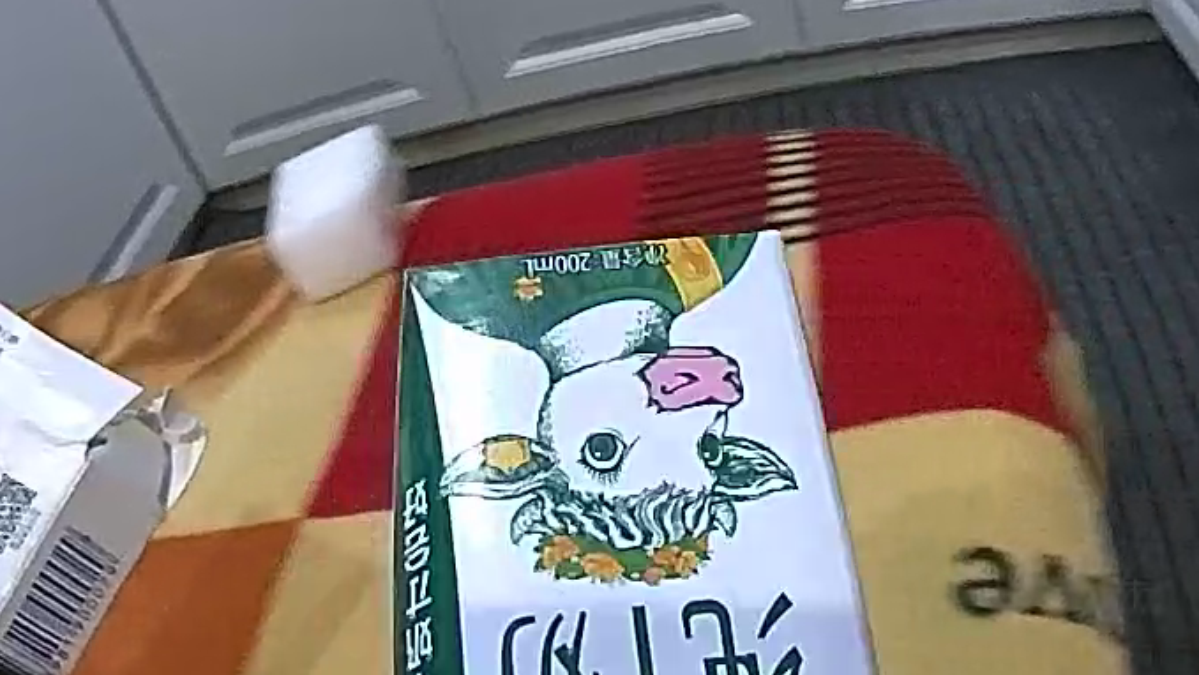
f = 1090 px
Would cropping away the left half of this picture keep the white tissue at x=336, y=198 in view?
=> No.
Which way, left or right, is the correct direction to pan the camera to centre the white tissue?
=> Left.
